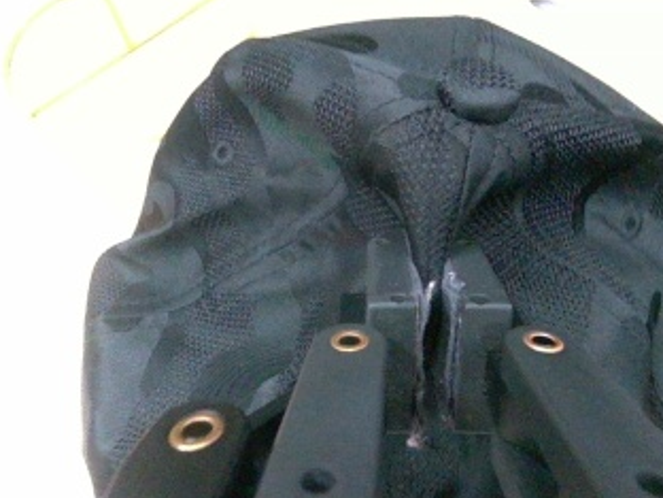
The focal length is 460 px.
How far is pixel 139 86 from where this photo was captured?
0.990 feet

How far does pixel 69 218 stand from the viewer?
26.1 centimetres

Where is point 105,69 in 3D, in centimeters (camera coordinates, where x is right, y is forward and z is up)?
(-14.4, 30.9, 11.5)

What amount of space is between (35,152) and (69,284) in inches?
3.55

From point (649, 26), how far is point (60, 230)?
41.9cm

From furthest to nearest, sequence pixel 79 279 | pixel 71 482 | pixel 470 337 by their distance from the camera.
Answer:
pixel 79 279 → pixel 71 482 → pixel 470 337

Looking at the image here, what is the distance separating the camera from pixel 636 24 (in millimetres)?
326

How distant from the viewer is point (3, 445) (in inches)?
8.35

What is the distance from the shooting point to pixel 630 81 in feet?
0.984

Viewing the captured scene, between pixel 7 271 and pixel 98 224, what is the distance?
47 millimetres

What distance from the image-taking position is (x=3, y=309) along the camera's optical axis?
23.9cm

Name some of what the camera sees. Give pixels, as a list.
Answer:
- cap [402,186]

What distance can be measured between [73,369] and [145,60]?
198 millimetres

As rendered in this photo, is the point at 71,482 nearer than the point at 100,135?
Yes

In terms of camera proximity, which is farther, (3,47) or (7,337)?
(3,47)

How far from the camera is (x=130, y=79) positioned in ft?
0.998

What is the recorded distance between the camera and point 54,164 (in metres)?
0.276

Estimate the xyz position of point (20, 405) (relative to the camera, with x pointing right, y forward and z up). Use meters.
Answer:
(-0.139, 0.219, -0.070)
